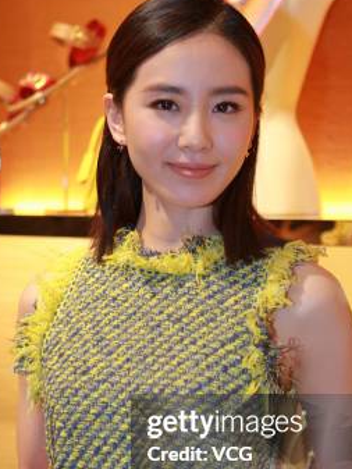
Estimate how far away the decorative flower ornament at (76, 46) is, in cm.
181.9
